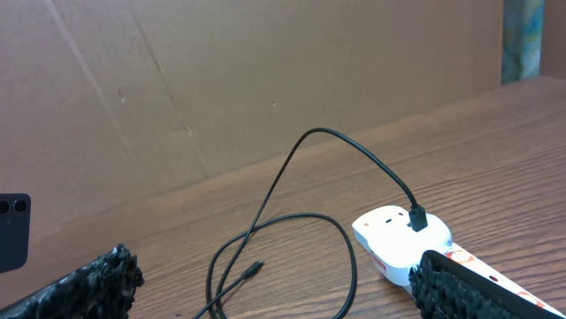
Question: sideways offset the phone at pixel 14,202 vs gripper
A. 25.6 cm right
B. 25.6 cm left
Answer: B.

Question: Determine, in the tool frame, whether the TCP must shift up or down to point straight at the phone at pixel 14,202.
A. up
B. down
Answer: B.

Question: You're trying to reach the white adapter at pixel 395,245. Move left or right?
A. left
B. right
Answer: B.

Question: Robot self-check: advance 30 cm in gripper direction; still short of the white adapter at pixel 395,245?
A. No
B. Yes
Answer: A.

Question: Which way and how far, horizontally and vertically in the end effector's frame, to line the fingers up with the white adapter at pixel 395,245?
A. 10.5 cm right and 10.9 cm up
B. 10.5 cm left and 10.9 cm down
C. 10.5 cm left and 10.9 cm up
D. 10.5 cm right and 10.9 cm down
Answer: D.

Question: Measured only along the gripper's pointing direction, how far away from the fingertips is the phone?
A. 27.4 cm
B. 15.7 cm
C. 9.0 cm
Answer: B.

